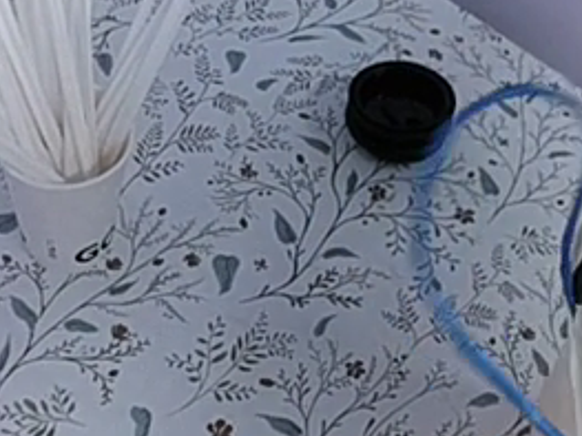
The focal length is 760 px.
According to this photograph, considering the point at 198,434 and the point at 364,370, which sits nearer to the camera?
the point at 198,434

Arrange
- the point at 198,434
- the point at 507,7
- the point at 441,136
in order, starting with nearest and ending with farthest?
the point at 198,434 → the point at 441,136 → the point at 507,7

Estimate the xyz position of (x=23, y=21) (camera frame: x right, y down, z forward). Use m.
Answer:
(-0.156, -0.108, 0.405)

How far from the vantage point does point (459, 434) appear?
0.488m

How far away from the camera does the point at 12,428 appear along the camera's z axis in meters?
0.434

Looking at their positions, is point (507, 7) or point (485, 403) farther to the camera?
point (507, 7)

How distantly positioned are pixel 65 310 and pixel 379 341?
217 mm

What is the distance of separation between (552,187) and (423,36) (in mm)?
213

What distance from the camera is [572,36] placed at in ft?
2.594

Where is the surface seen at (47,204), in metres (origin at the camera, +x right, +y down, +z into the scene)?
(-0.144, -0.006, 0.433)

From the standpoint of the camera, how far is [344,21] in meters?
0.741

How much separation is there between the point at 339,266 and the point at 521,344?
14.8 cm

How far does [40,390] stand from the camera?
17.82 inches

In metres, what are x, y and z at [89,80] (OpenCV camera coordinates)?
(-0.119, -0.078, 0.426)

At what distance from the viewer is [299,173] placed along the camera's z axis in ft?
1.989

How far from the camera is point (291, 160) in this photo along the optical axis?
0.612 meters

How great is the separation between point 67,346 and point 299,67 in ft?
1.114

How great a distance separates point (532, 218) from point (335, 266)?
19.0 cm

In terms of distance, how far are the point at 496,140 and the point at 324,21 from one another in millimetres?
210

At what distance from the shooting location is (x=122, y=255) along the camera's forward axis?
1.728ft

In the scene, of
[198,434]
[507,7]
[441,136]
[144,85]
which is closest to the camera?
[144,85]

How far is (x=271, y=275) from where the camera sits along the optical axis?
540mm

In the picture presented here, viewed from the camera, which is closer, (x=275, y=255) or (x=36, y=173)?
(x=36, y=173)
